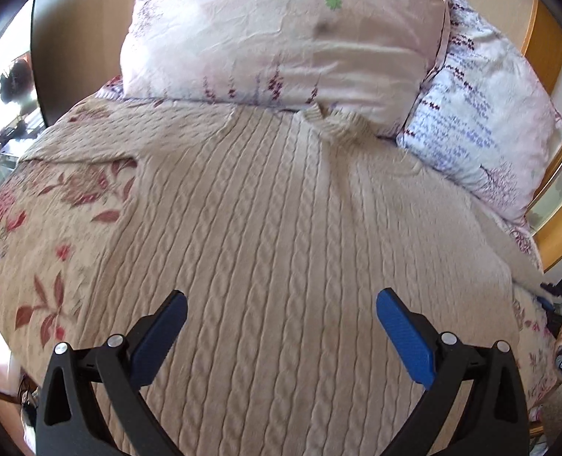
Say the depth of the pillows @ (284, 43). Answer in a sentence. The distance between the lens and the pillows @ (284, 43) is 21.9 centimeters.
Range to the spot at (372, 372)? Answer in a sentence. The picture puts the spot at (372, 372) at a depth of 12.5 centimeters.
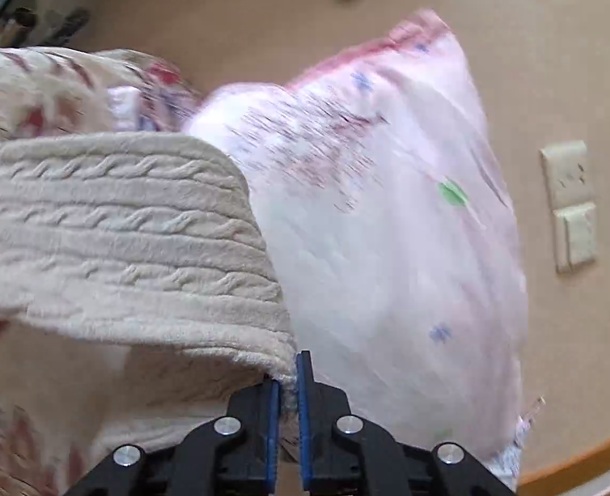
Say the depth of the pink pillow @ (375, 234). Answer in a sentence. The distance between the lens and the pink pillow @ (375, 234) is 24.4 centimeters.
Range to the spot at (430, 150)? Answer in a sentence. The picture puts the spot at (430, 150) at a depth of 25.8 centimeters.
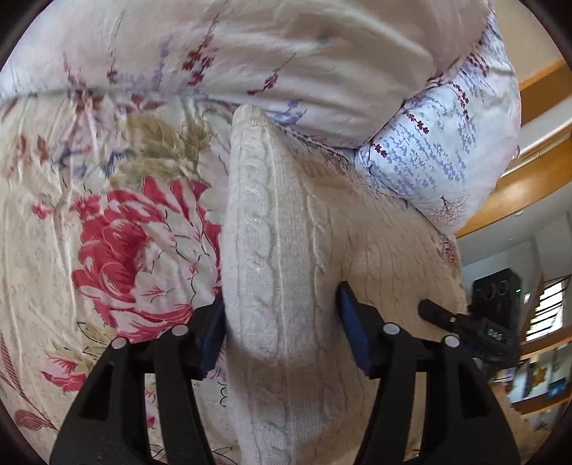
Say the depth of the spot at (338, 158). Answer in a sentence. The distance between the lens and the spot at (338, 158) is 24.1 centimeters.
Range to the spot at (258, 93)? Answer in a sentence. The picture puts the spot at (258, 93) at a depth of 14.4 centimeters.
